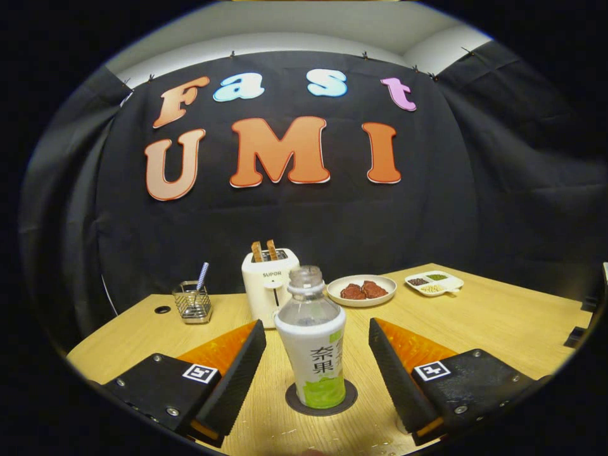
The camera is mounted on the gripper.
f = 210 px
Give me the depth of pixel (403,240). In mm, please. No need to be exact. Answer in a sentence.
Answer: I'd estimate 762 mm.
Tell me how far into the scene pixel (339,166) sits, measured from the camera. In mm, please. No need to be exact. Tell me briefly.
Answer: Somewhere near 706 mm.
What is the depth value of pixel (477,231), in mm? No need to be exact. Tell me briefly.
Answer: Close to 830 mm.
